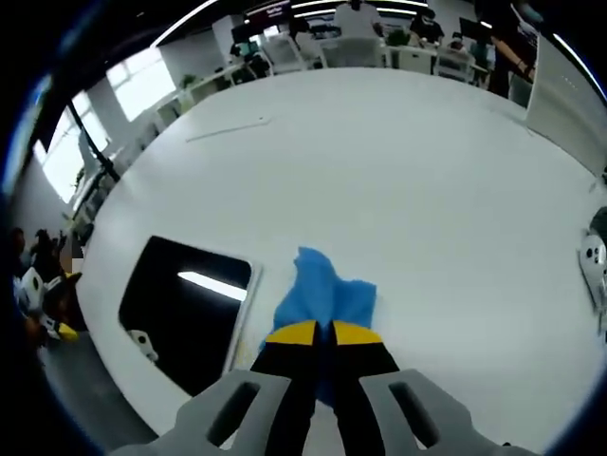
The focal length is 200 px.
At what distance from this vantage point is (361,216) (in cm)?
20.5

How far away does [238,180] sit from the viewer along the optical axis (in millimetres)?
280

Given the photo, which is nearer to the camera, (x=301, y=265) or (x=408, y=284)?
(x=301, y=265)

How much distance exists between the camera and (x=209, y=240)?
0.22 meters

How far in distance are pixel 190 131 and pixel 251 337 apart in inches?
26.59

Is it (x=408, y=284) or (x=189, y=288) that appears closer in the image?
(x=408, y=284)

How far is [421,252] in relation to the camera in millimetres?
171

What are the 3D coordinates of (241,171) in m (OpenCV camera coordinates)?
(-0.116, -0.097, 0.293)

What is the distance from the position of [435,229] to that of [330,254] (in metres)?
0.11

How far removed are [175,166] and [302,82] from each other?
51.9 centimetres

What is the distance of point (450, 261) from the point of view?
0.521 ft

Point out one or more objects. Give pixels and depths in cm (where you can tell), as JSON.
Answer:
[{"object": "white counter", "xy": [428, 171], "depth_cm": 22.7}, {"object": "mirror", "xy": [180, 308]}, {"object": "blue cleaning cloth", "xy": [322, 295], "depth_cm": 11.6}]

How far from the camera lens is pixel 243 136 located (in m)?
0.37

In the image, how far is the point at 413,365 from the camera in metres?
0.12

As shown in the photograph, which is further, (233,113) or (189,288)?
(233,113)

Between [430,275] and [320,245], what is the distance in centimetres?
10.9

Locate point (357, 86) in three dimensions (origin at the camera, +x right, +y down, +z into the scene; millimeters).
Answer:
(123, -423, 460)

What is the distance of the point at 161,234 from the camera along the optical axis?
0.25 m
